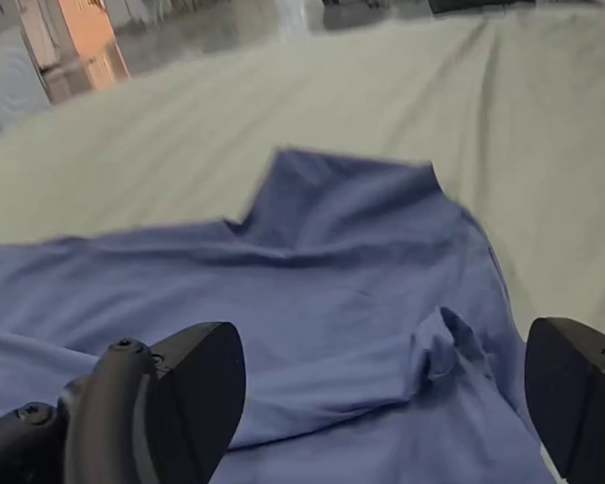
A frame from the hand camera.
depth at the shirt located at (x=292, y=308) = 280mm
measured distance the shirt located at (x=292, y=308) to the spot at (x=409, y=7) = 3279mm
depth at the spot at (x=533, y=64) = 458mm
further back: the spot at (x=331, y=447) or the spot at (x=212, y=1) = the spot at (x=212, y=1)
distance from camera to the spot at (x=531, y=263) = 243mm
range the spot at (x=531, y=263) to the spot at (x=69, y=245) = 475mm
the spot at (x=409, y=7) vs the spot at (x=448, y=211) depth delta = 2405mm
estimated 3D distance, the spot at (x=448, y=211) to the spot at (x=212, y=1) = 7235mm
